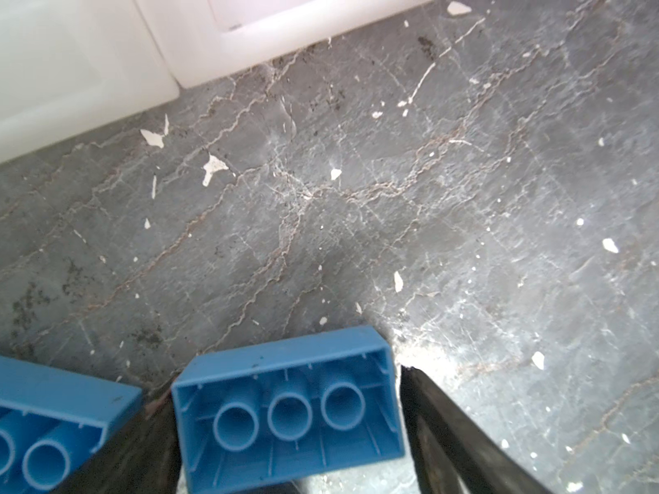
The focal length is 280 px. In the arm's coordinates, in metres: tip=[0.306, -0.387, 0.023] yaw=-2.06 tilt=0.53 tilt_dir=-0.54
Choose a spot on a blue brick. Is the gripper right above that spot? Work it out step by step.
Blue brick: at (290, 427)
Going straight down, the gripper lands at: (297, 393)
Gap right in the image ≈ -0.003 m
Gap up in the image ≈ -0.003 m
Image right, in the arm's axes = (cos(yaw), sin(yaw)) = (cos(-2.06), sin(-2.06)) = (-0.470, -0.883)
Image up, in the arm's axes = (-sin(yaw), cos(yaw)) = (0.883, -0.470)
Move = gap right · image right + gap up · image up = -0.003 · (-0.470, -0.883) + (-0.003) · (0.883, -0.470) = (-0.001, 0.004) m
New position = tip + move = (0.306, -0.387) + (-0.001, 0.004) = (0.305, -0.383) m
Distance to move = √((-0.001)² + 0.004²) = 0.004 m
Lined up (within 0.02 m)? 0.004 < 0.02, so yes
